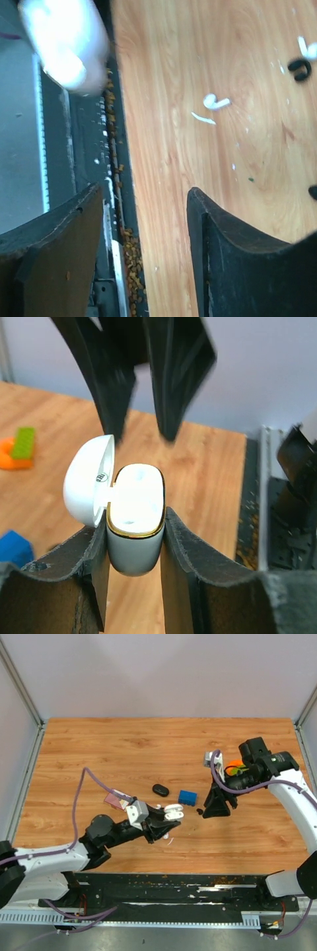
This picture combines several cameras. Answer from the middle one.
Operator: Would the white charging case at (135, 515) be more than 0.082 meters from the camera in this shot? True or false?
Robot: true
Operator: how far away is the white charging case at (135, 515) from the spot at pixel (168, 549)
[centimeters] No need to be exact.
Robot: 2 centimeters
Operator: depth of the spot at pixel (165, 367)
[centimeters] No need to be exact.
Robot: 18 centimeters
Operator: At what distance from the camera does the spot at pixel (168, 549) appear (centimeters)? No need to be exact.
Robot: 10 centimeters
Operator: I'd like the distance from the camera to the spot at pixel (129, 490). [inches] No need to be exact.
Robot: 5 inches
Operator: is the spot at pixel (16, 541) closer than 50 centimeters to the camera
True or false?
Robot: true
